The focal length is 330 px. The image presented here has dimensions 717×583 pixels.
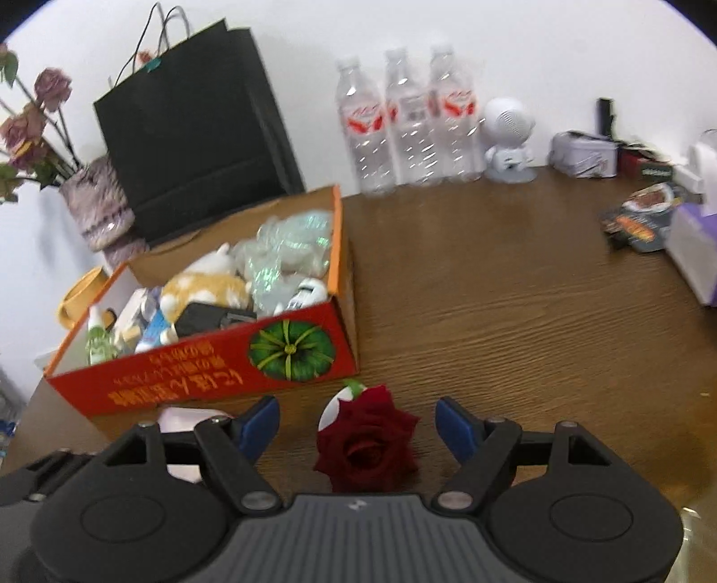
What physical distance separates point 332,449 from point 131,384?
0.633 feet

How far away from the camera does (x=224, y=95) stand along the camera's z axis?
0.314m

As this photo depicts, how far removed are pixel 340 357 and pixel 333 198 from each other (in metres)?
0.208

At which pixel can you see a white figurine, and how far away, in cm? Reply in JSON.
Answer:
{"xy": [509, 139], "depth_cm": 40.0}

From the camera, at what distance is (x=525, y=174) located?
1.419ft

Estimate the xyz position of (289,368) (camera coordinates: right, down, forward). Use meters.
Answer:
(-0.046, 0.030, 0.224)

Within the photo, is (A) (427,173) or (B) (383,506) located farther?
(A) (427,173)

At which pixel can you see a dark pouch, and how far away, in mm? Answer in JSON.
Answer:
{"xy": [206, 316], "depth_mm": 223}

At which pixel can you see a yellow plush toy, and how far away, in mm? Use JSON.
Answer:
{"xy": [204, 289], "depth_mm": 282}

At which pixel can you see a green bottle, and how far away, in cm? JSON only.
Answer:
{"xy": [97, 341], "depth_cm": 28.1}

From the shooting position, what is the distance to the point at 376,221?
420 mm

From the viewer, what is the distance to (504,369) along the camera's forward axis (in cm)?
20.8

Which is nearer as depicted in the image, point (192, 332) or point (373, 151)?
point (192, 332)

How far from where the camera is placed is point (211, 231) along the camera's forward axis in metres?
0.380

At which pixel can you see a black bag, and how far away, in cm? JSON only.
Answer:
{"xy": [193, 135], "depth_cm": 34.8}

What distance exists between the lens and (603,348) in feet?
0.635

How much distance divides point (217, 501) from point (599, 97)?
70.0cm

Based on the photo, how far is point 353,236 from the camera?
401mm

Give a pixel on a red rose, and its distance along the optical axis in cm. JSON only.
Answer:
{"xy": [366, 442], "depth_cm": 15.5}

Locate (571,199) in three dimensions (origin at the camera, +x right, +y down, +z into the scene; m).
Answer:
(0.293, -0.170, 0.364)

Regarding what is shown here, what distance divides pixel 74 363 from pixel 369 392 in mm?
339

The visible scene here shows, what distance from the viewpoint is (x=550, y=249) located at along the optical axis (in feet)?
0.966
